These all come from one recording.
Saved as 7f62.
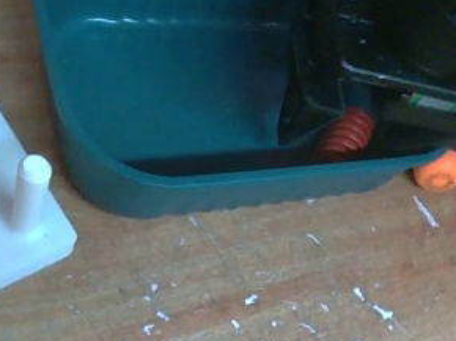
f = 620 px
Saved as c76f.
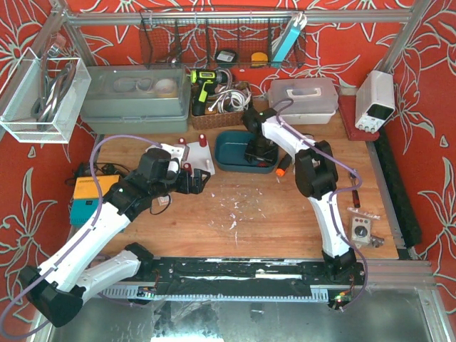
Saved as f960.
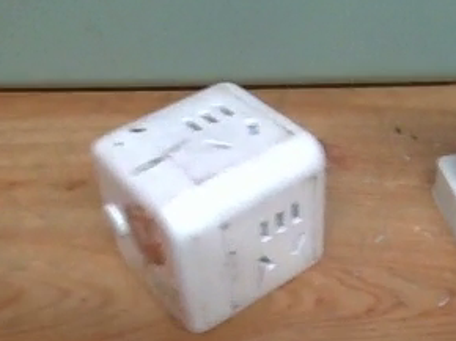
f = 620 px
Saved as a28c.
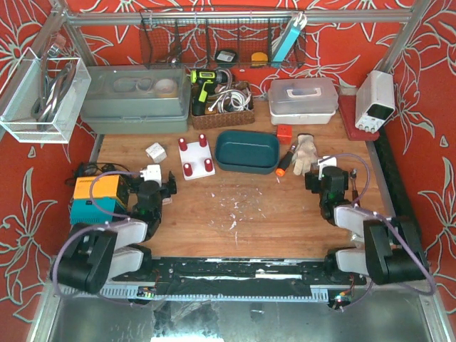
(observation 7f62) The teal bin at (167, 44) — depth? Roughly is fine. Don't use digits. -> Forty-one centimetres.
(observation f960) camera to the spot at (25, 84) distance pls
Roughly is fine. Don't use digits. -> Thirty-four centimetres.
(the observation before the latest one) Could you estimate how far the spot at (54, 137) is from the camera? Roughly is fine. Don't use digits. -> Thirty-one centimetres.
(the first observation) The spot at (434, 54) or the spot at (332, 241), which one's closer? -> The spot at (434, 54).
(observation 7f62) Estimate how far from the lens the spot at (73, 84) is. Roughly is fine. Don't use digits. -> Thirty-seven centimetres.
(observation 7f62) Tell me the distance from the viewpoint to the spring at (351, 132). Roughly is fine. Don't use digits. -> Thirty-six centimetres.
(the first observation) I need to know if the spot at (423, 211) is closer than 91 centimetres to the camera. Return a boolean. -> True
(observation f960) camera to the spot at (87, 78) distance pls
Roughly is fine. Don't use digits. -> Thirty-three centimetres.
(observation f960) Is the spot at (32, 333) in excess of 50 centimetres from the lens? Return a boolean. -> False
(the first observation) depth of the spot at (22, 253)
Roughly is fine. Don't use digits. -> Thirty centimetres.
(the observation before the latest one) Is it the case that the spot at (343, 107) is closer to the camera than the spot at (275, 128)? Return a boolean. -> False
